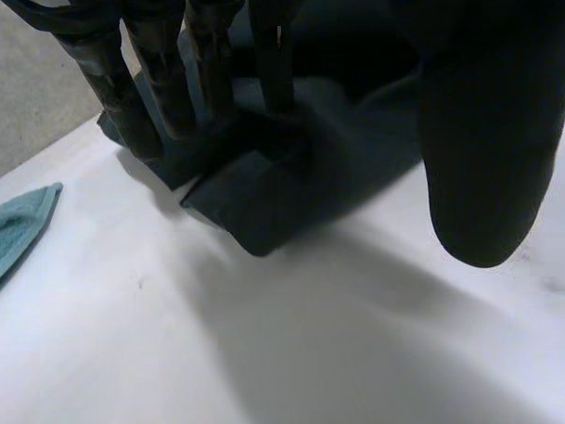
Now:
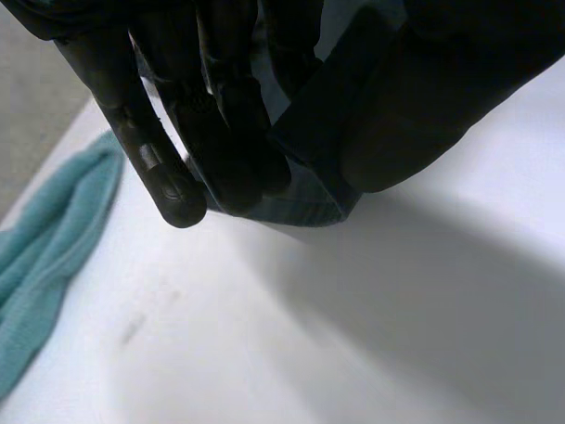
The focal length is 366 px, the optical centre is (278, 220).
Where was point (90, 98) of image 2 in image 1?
[57, 141]
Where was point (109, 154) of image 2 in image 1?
[22, 221]
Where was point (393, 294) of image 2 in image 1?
out of view
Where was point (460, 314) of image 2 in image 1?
out of view
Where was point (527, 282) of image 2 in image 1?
out of view
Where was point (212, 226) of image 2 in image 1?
[100, 417]
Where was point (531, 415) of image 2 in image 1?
out of view
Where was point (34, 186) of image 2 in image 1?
out of view
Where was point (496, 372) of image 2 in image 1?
out of view
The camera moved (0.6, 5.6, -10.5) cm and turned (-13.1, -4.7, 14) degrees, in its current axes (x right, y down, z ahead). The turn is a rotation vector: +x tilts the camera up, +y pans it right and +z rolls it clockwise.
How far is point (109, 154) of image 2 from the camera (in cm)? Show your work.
Same point in image 1: (22, 221)
Lens distortion: small
Without the rotation = (22, 221) rotated by (13.1, 4.7, -14) degrees = (60, 195)
Parallax in x = 60 - 109 = -49 px
Pixels from centre = 60 - 278 = -218 px
Depth = (focal length * move right - pixels from centre * move ahead) / parallax = (366 * 0.6 - (-218) * (-10.5)) / (-49) = (219.6 - 2289) / (-49) = -2069.4 / (-49) = 42.2 cm
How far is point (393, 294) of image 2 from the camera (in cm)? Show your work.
Same point in image 1: out of view, so can't triangulate
Depth by eye ~ 17.5 cm
